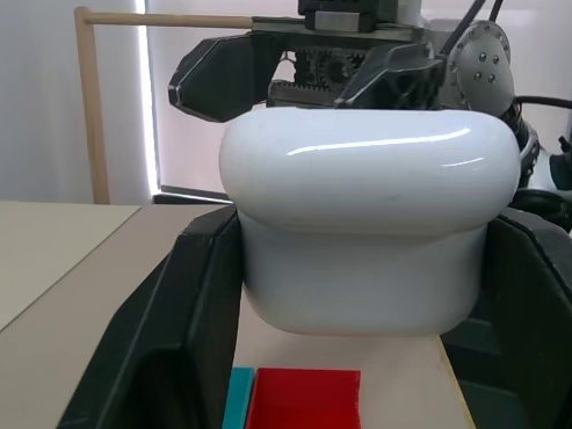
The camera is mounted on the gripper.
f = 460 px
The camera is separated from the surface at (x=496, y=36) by 0.258 meters.
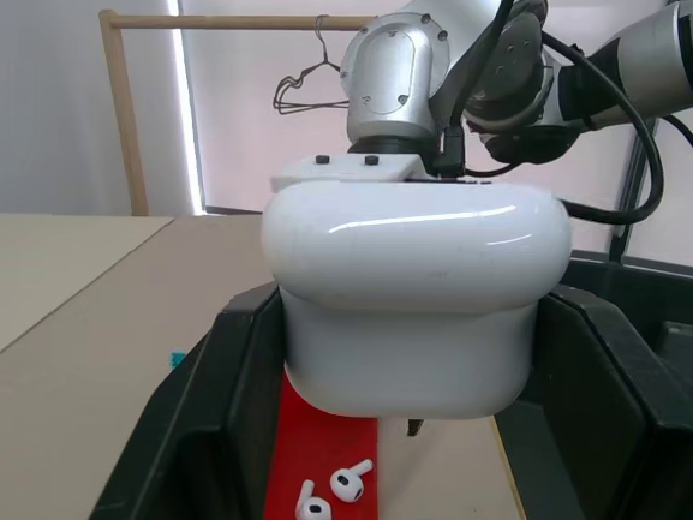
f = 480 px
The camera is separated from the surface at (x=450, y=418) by 0.093 meters.
